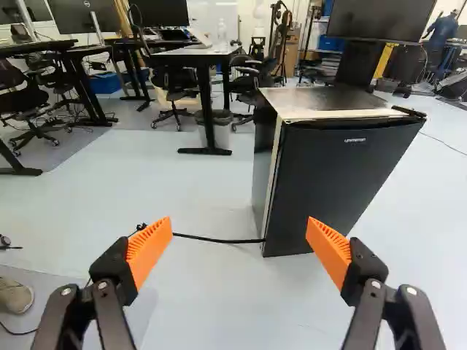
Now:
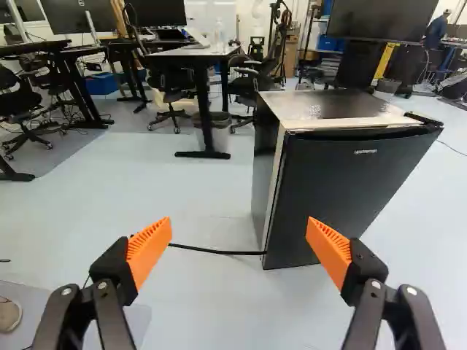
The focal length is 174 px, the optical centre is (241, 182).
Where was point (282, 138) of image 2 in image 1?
[279, 129]
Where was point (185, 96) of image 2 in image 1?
[188, 95]
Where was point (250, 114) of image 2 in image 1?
[251, 112]
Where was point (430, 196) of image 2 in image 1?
[425, 191]
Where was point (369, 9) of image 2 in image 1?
[368, 10]
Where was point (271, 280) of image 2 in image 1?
[269, 267]
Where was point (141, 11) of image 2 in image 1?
[145, 12]
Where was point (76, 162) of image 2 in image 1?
[82, 158]
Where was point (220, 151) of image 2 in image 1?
[221, 147]
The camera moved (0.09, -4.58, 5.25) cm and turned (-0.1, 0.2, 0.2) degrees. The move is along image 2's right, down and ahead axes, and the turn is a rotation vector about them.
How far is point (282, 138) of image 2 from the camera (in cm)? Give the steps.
Same point in image 1: (279, 129)
Lens distortion: small
Corrected for the turn = (279, 129) rotated by (0.1, -0.2, -0.2) degrees = (278, 129)
Shift in y = 129 - 138 = -9 px, too small to triangulate
Depth by eye: about 48.9 cm
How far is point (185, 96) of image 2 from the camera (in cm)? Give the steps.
Same point in image 1: (188, 95)
Lens distortion: small
Corrected for the turn = (188, 95) rotated by (0.1, -0.2, -0.2) degrees = (187, 95)
Shift in x = 187 - 185 = 2 px, too small to triangulate
Depth by eye: about 203.5 cm
